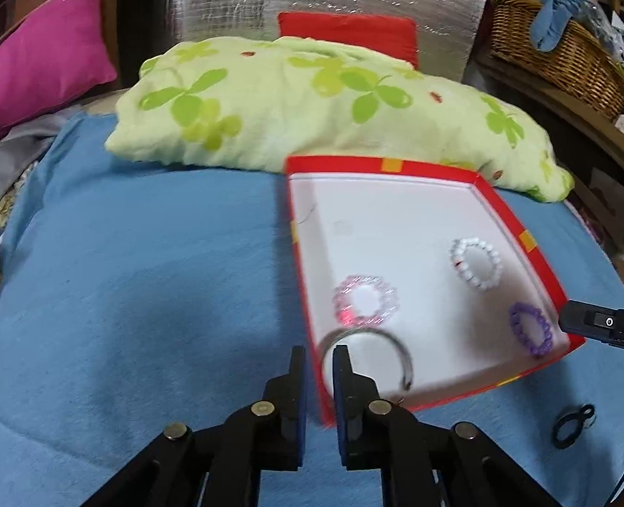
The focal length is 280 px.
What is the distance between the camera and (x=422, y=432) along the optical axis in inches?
2.38

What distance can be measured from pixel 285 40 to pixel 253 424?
2.700ft

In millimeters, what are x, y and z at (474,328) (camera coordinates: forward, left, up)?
(199, -135, -59)

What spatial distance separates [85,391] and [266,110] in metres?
0.310

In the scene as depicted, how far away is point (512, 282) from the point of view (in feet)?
0.781

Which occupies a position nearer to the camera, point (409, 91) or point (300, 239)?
point (300, 239)

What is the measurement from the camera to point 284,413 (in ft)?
0.242

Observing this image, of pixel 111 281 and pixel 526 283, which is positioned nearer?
pixel 111 281

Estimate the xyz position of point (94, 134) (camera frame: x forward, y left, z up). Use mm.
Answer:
(329, 353, 206)

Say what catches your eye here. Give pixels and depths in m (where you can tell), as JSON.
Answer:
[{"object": "magenta cushion", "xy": [41, 72]}, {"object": "purple bead bracelet", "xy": [530, 328]}, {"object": "silver bangle", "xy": [401, 350]}, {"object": "black hair tie", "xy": [572, 425]}, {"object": "wicker basket", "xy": [560, 63]}, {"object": "red-rimmed white tray", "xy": [531, 264], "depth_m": 0.252}]

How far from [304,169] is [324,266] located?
136 mm

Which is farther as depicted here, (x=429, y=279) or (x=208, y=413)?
(x=429, y=279)

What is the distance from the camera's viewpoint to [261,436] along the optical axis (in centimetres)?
6.7

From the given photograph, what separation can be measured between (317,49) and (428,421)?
2.302ft

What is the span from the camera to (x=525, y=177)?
0.350m

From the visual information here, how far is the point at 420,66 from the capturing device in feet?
2.376

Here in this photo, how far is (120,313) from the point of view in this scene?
18.3 cm

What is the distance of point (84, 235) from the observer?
23.8cm
